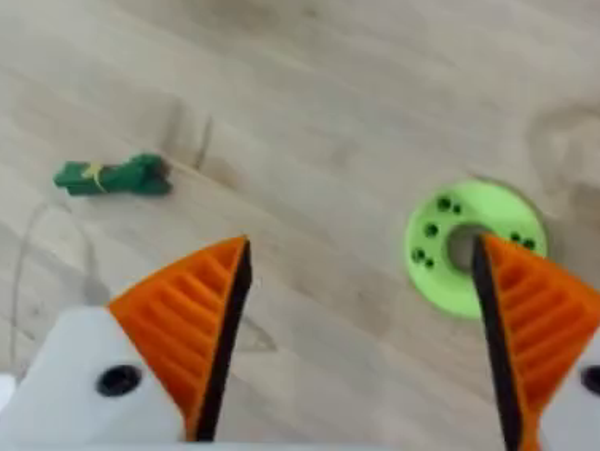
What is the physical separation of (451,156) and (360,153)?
64 mm

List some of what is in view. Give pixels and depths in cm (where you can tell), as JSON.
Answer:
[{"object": "bright green ring", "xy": [441, 286]}, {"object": "dark green vegetable", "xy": [115, 179], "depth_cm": 47.2}]

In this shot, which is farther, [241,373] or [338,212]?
[241,373]

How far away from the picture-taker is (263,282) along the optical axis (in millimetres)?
451

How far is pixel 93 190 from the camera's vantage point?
0.50m

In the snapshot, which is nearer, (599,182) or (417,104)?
(599,182)

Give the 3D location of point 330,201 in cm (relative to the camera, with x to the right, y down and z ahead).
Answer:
(2.2, -1.7, 42.0)

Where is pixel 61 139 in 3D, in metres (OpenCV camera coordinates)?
(-0.208, -0.076, 0.528)

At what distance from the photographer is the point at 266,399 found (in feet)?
1.51

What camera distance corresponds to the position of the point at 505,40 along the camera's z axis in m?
0.36

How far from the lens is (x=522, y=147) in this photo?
14.12 inches

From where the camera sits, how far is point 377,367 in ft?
1.37

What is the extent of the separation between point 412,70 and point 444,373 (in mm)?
208

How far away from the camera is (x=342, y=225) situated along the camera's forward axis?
1.369ft

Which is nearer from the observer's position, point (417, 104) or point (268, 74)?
point (417, 104)

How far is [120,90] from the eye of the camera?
495mm

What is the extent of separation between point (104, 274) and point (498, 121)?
0.35 metres

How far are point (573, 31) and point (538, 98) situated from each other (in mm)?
44
